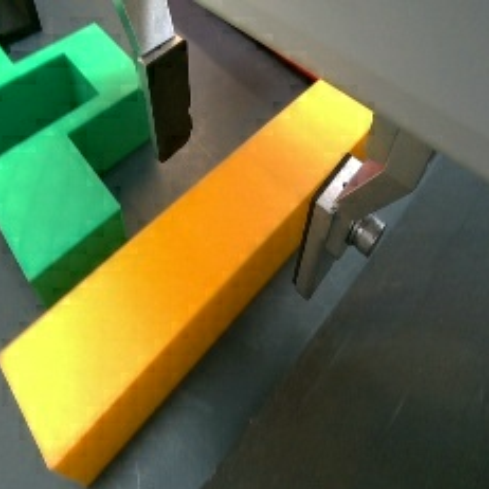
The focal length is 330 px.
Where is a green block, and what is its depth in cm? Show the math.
Pixel: (79, 117)
Opposite edges: (49, 47), (49, 303)
Span in the image = 303 - 47 = 256 px
True span ≈ 12.7 cm
Depth = focal length · true span / span in the image = 330 · 12.7 / 256 = 16.4 cm
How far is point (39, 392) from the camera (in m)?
0.108
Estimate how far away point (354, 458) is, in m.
0.096
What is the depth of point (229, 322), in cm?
15.7
